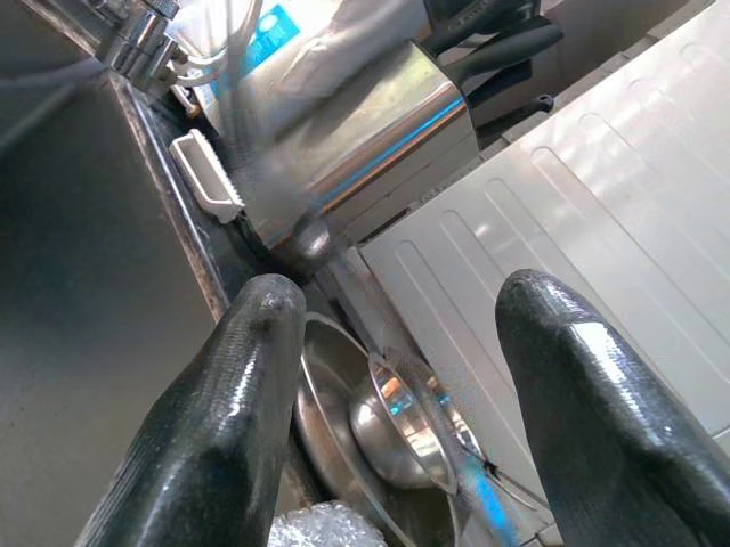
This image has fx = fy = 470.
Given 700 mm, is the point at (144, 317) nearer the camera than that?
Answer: Yep
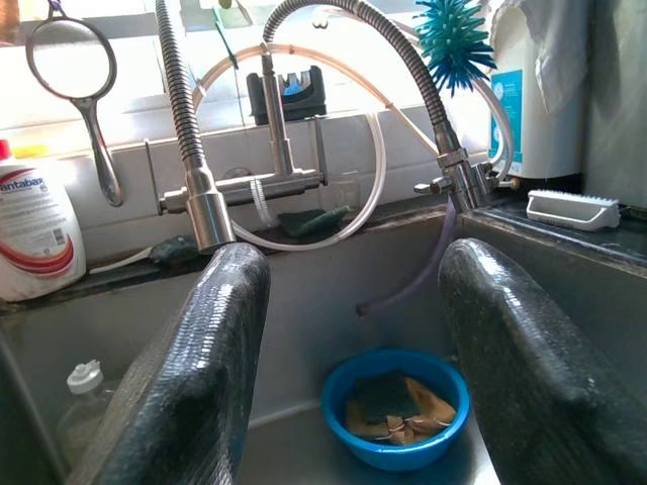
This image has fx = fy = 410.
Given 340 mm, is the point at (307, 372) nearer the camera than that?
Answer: Nope
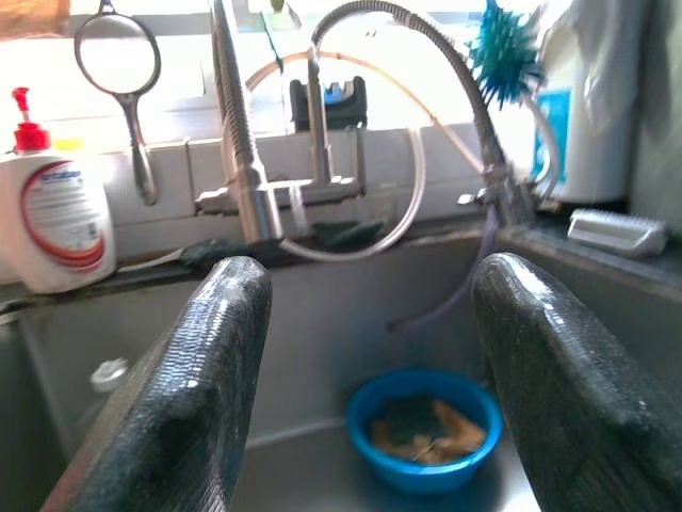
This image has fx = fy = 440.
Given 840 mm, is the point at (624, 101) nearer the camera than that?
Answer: Yep
